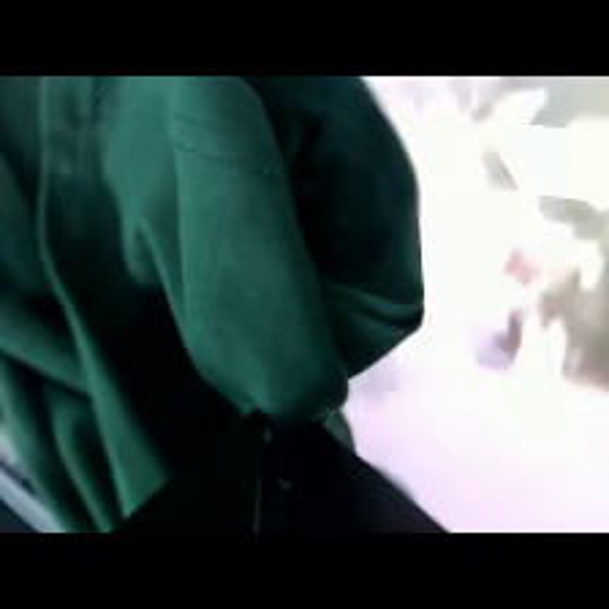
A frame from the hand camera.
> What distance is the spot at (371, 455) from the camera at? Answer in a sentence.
From where the picture was taken, the spot at (371, 455) is about 9.1 inches away.
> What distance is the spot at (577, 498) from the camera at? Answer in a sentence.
From where the picture was taken, the spot at (577, 498) is about 7.0 inches away.
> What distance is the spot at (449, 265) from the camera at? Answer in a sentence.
From where the picture was taken, the spot at (449, 265) is about 7.0 inches away.
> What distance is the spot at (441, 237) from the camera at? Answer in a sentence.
From where the picture was taken, the spot at (441, 237) is about 6.9 inches away.
